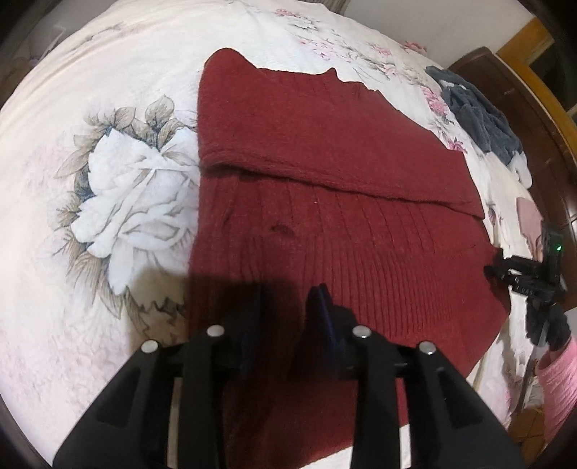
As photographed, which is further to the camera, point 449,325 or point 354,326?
point 449,325

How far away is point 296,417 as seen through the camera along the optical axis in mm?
96

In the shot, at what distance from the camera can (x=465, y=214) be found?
0.954 feet

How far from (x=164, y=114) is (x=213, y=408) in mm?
211

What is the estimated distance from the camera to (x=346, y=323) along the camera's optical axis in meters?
0.083

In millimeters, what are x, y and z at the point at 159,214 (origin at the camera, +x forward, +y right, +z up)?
(116, -78, 14)

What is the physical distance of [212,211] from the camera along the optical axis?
0.419ft

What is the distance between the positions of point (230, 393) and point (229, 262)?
0.072m

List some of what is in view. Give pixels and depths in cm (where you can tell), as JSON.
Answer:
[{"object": "floral bedspread", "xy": [108, 180], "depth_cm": 11.2}, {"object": "dark grey garment", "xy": [480, 115]}, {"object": "red sweater", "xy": [325, 224], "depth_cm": 16.1}]

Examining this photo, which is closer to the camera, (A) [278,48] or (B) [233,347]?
(B) [233,347]

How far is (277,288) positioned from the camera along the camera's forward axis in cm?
12.4

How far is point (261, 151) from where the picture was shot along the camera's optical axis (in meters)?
0.154

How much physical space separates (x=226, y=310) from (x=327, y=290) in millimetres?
52

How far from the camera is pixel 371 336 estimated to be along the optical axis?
0.236 feet

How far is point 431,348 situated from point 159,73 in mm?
338

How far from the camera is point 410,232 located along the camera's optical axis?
199 millimetres

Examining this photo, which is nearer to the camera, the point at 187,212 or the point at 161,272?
the point at 161,272

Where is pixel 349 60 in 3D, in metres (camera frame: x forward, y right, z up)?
(0.411, 0.150, 0.447)
